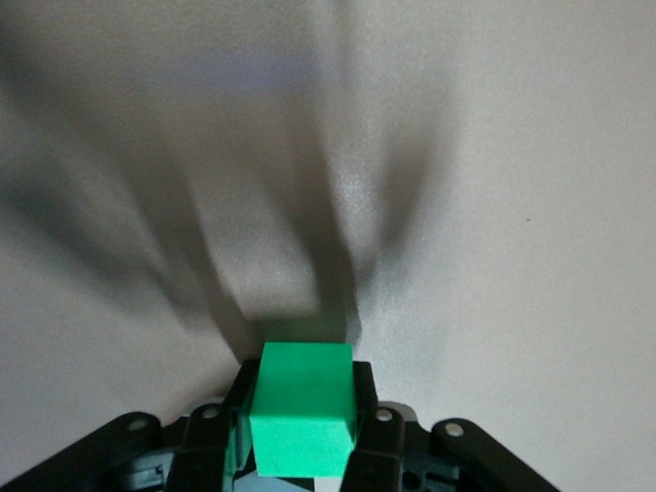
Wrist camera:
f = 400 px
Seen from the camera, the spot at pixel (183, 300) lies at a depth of 0.13 meters.
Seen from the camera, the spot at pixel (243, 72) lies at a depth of 0.09 meters.
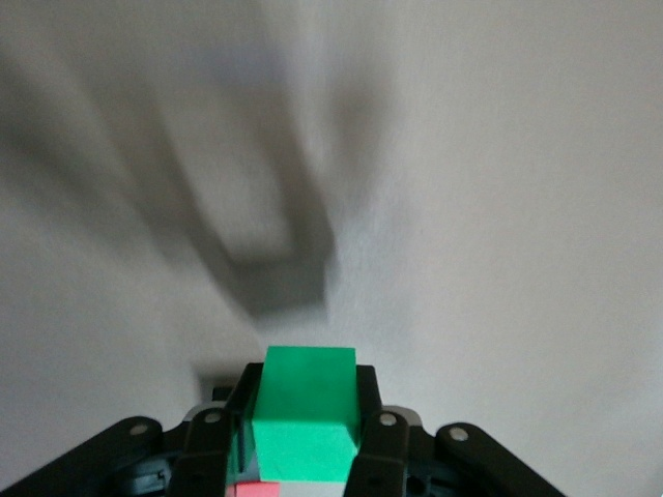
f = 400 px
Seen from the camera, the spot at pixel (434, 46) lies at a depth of 0.12 meters.
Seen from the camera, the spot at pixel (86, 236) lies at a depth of 0.14 meters.
